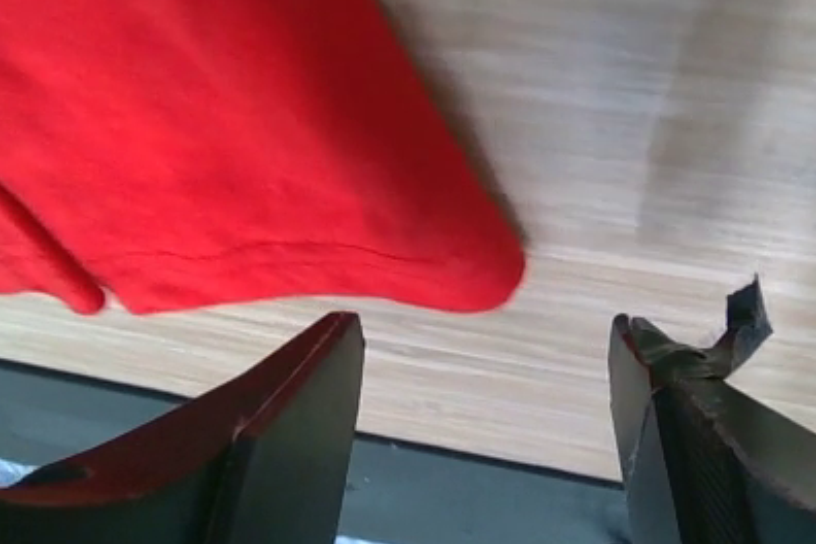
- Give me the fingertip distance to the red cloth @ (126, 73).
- 82 millimeters
